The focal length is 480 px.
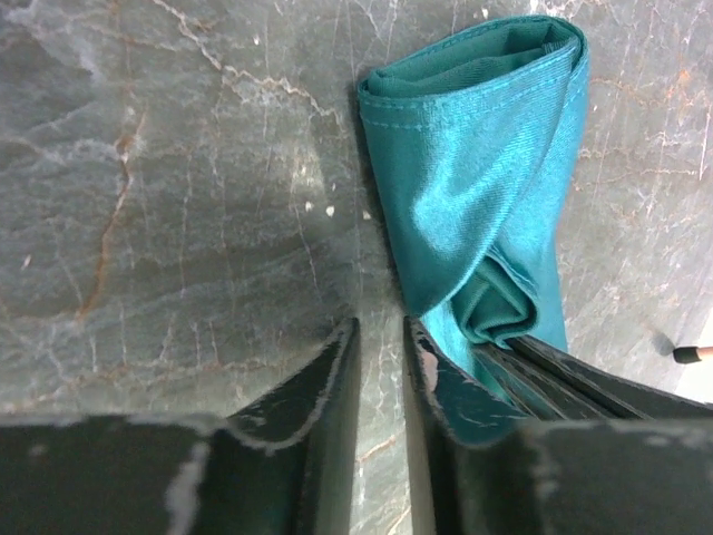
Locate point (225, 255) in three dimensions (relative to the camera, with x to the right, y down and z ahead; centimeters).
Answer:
(-3.0, -0.3, 11.5)

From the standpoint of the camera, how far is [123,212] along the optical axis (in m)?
0.097

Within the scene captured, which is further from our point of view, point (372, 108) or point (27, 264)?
point (372, 108)

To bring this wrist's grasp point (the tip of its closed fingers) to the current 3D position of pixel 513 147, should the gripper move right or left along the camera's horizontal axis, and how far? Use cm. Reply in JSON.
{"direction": "right", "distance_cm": 3.2}

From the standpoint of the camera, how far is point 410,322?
14.3 cm

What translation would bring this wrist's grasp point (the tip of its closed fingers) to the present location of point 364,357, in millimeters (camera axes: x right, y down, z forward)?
(-4, 11, 13)

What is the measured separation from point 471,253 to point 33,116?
99 millimetres

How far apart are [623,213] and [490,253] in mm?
183

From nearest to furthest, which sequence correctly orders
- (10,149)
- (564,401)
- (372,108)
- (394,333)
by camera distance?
1. (10,149)
2. (372,108)
3. (564,401)
4. (394,333)

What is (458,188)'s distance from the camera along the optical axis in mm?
120

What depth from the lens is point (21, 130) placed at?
0.082 m

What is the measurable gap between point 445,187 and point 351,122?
0.030 metres

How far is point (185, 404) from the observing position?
122 mm

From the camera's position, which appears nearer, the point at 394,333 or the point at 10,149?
the point at 10,149

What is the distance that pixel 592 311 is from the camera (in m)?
0.296

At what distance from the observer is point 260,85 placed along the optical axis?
0.106 meters

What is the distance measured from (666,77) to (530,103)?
194mm

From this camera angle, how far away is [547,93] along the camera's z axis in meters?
0.117

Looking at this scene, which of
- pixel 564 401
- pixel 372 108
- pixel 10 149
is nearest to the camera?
pixel 10 149

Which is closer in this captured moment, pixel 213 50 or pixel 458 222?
pixel 213 50

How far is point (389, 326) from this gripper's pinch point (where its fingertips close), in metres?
0.017

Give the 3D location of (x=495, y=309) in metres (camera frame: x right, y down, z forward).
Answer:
(0.046, 0.014, 0.155)

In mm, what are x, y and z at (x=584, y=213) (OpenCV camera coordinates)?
(116, -28, 239)

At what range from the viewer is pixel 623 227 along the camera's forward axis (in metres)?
0.284

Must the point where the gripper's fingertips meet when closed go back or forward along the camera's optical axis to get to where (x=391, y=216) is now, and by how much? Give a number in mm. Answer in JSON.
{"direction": "back", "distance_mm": 19}
